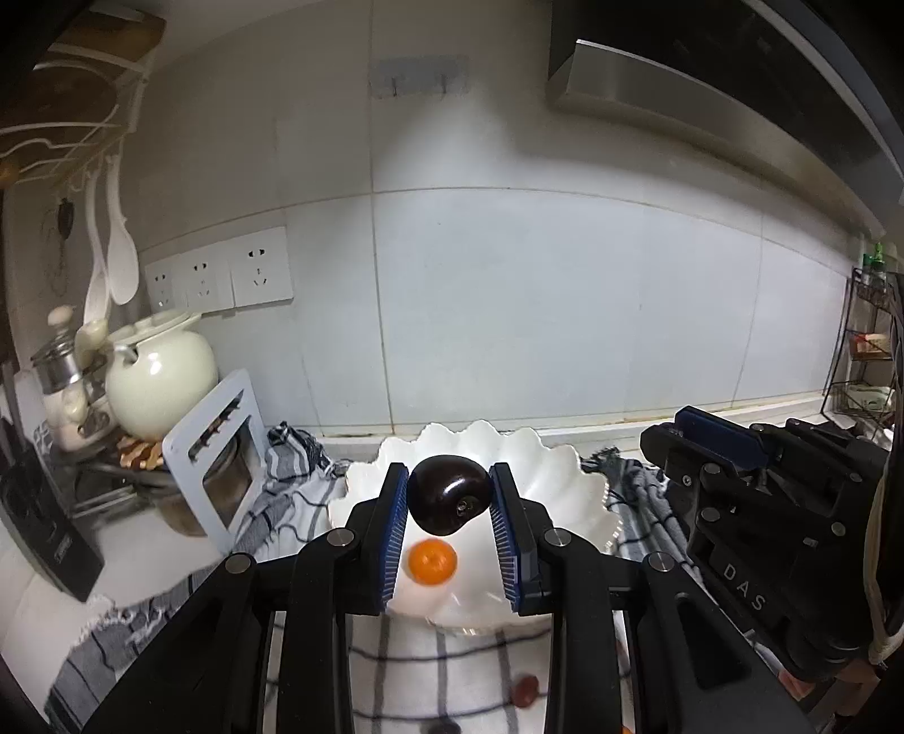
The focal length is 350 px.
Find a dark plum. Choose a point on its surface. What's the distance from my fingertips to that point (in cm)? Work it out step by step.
Where the fingertips would meet: at (447, 473), depth ~ 13.1 cm
Dark plum: at (450, 490), depth ~ 10.7 cm
Ahead = object depth - fingertip depth = 10.7 - 13.1 = -2.4 cm
Right of the fingertips ~ 0.1 cm
Down from the fingertips ~ 0.0 cm
Total distance = sqrt(ahead**2 + right**2 + down**2) = sqrt((-2.4)**2 + 0.1**2 + 0.0**2) = 2.4 cm
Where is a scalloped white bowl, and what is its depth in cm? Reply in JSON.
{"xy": [472, 602], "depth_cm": 27.4}
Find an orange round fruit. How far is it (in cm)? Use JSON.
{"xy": [431, 559], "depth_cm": 28.6}
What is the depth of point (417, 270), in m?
0.38
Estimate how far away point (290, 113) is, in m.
0.28
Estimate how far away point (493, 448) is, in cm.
43.7
